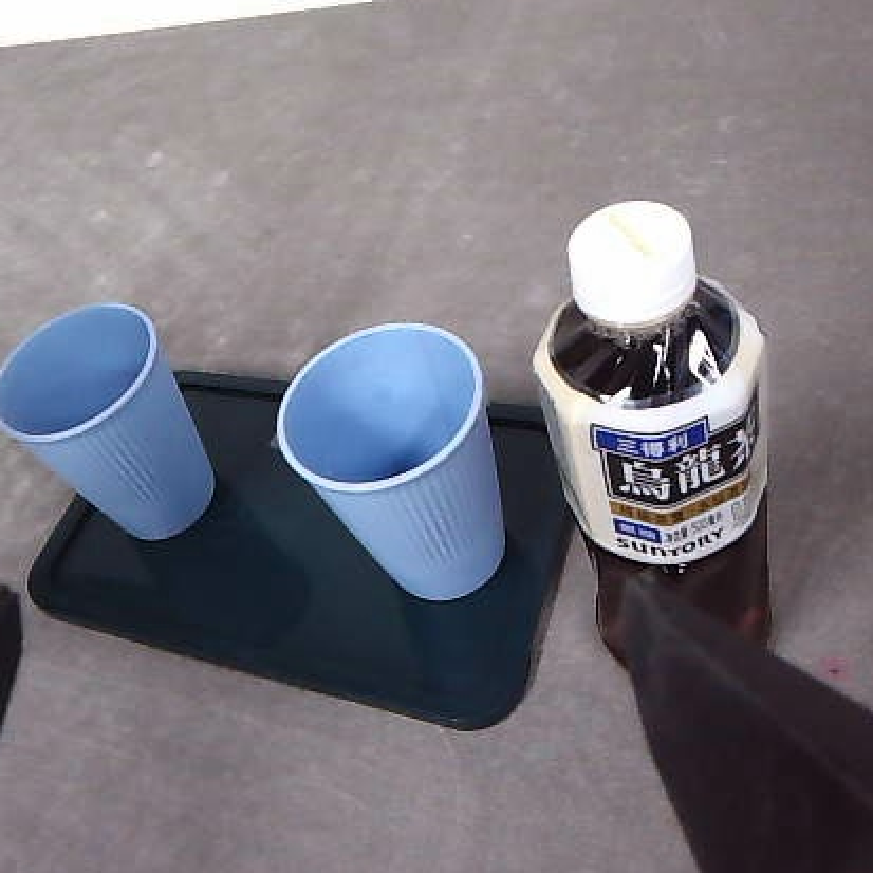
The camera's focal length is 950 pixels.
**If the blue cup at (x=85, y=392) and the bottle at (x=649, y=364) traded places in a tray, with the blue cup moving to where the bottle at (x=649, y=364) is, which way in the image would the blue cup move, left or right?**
Right.

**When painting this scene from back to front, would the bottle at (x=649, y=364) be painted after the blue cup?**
Yes.

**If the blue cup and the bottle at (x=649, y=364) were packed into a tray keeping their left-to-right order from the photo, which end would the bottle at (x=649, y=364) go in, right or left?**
Right.

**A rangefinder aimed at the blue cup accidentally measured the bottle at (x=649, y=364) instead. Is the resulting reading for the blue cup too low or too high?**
Too low.

